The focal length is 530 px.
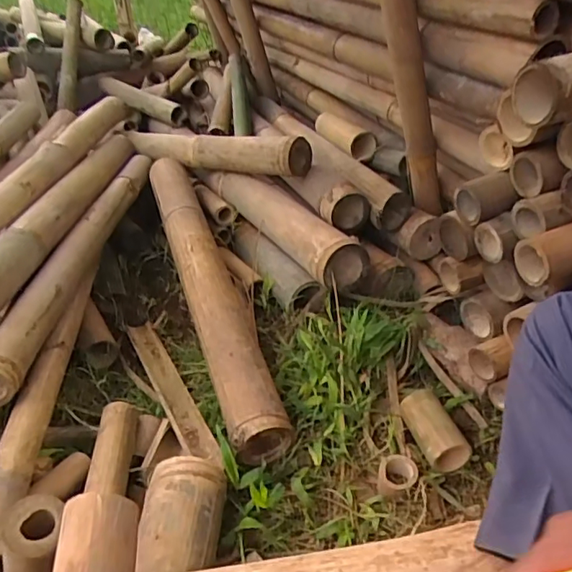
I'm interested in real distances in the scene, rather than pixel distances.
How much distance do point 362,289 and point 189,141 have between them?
0.54m

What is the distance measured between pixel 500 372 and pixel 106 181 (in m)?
0.82

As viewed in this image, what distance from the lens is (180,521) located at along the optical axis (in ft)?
1.84

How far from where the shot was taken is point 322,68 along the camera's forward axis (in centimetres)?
139.8

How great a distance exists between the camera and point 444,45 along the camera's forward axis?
2.734 feet

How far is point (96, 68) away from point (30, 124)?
746 mm

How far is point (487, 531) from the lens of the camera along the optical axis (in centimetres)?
44.4

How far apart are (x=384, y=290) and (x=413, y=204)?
0.20 meters

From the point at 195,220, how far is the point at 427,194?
45.4 cm

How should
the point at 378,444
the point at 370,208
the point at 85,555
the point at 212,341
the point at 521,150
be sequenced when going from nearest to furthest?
the point at 85,555
the point at 521,150
the point at 378,444
the point at 212,341
the point at 370,208

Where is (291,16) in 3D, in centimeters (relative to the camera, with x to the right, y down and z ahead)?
(1.4, -70.7, 139.1)

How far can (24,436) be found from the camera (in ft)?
1.97

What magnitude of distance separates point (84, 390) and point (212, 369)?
0.701 feet

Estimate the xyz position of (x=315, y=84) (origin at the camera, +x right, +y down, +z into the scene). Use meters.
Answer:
(0.083, -0.572, 1.508)

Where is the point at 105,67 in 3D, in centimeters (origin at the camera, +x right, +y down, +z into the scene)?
(-64.0, -77.6, 188.4)

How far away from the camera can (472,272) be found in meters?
0.74

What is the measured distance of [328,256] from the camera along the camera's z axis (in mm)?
872

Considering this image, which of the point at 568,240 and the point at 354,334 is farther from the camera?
the point at 354,334

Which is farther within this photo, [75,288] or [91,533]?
[75,288]

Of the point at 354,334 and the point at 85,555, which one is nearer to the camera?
the point at 85,555

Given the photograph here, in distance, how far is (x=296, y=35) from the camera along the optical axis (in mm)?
1427

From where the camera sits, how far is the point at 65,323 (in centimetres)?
77.0

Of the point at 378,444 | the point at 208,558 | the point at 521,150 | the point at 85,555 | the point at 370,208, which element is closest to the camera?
the point at 85,555
